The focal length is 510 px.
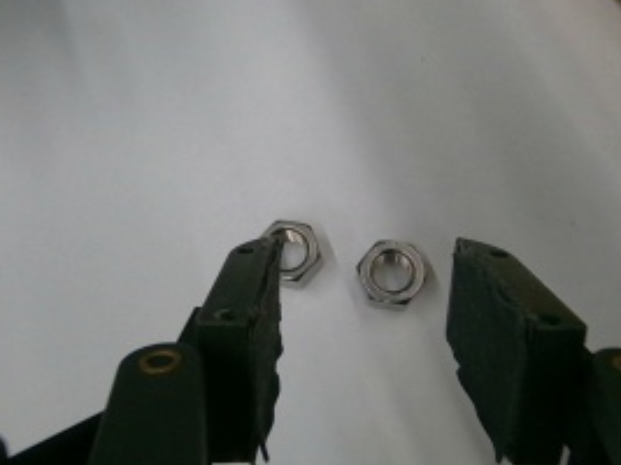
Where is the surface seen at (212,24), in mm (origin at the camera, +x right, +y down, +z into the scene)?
(-42, -90, 221)

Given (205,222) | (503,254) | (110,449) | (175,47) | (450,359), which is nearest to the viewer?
(110,449)

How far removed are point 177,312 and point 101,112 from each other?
3.67 inches

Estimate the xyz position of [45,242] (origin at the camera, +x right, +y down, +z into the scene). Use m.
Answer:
(-0.101, 0.004, 0.193)

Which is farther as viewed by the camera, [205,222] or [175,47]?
[175,47]

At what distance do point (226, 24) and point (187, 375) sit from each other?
0.190 metres

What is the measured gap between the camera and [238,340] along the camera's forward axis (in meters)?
0.071

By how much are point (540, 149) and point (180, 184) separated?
0.447 ft

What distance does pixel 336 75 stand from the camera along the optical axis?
0.206 m

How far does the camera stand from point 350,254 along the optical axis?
0.180 metres

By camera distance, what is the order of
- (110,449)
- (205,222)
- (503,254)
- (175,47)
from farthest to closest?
(175,47) → (205,222) → (503,254) → (110,449)

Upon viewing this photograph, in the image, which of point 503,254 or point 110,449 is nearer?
point 110,449

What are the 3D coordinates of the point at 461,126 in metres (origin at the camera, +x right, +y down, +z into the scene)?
(0.058, -0.040, 0.193)

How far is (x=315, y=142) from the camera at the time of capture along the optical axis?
19.6 cm

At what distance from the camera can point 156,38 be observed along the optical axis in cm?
22.1

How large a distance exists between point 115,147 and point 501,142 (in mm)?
151

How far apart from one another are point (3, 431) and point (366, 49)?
19.5cm

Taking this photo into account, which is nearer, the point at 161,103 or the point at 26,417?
the point at 26,417

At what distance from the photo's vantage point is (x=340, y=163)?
192 millimetres

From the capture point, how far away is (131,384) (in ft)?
0.207

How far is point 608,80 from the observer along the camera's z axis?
0.633 ft

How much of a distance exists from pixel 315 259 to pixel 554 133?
102 millimetres

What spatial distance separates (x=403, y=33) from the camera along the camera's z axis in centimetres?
20.9
